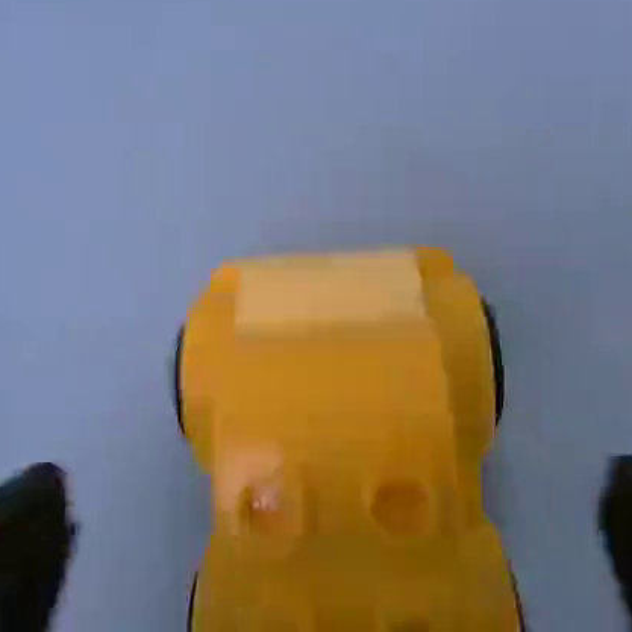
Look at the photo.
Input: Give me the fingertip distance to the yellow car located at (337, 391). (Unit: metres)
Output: 0.023
